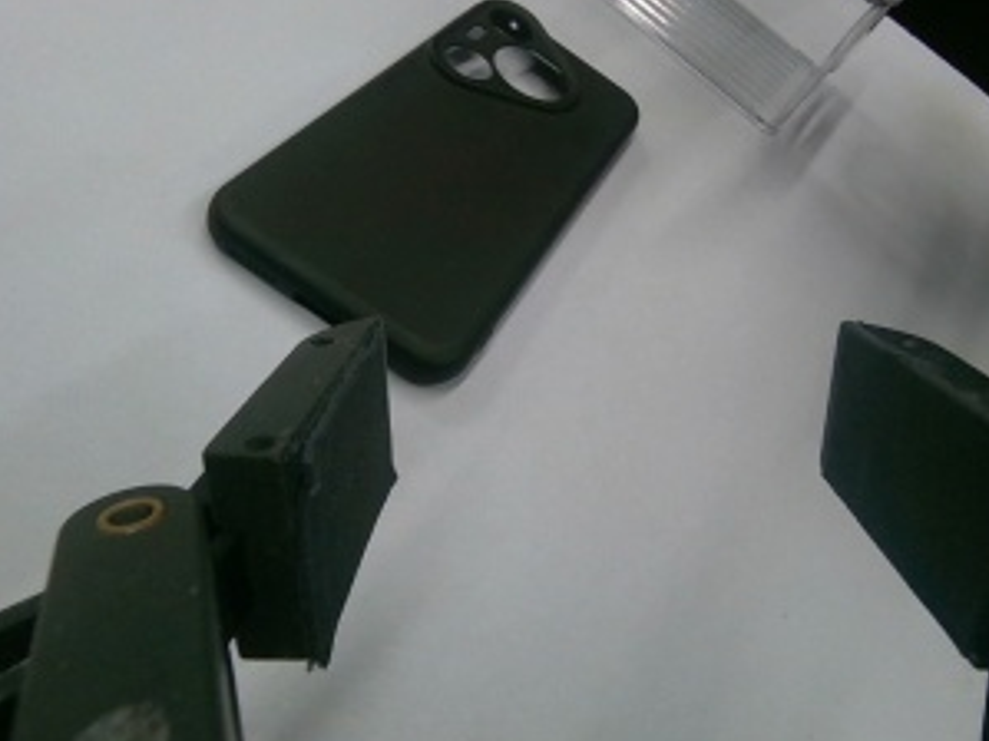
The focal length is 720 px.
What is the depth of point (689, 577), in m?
0.192
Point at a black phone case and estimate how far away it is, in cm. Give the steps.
Pixel: (398, 216)
Endpoints: (339, 106), (545, 251)
Size in pixels = √((545 - 339)² + (251 - 106)²) = 252 px
Physical size ≈ 7.5 cm
Distance from the camera = focal length × physical size / size in pixels = 720 × 7.5 / 252 = 21.4 cm
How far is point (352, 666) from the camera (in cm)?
14.7
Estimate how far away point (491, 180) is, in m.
0.224
